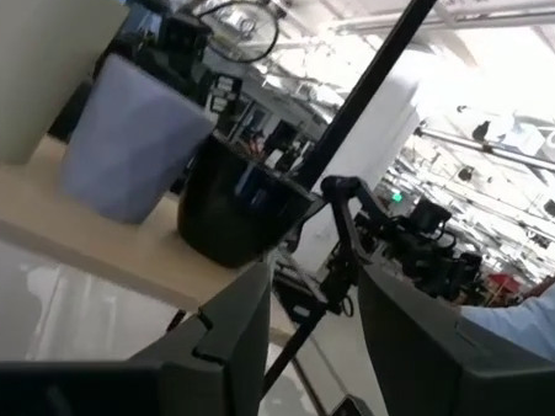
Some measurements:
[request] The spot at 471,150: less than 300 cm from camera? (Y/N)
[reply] N
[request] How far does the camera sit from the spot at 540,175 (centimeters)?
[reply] approx. 382 cm
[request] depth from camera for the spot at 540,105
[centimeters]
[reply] approx. 354 cm
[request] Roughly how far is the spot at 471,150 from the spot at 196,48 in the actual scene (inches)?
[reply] approx. 161 in
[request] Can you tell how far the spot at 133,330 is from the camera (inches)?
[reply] approx. 18 in
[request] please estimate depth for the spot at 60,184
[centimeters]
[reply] approx. 29 cm
